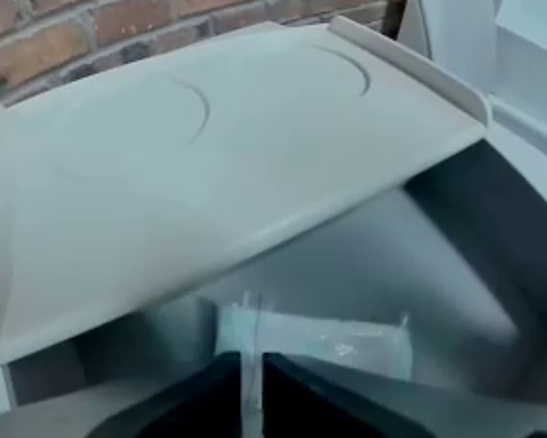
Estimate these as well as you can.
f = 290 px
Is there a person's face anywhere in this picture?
No, there is no face in view.
which one is more distant the lid at (198, 154) or the small package at (336, 344)
The small package.
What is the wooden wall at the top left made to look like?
The wall at the top left isn't wooden; it is brick.
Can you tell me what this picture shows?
A gripper reaches toward a clear plastic-wrapped item in a grey container beneath a pale, tilted panel, with a brick wall behind.
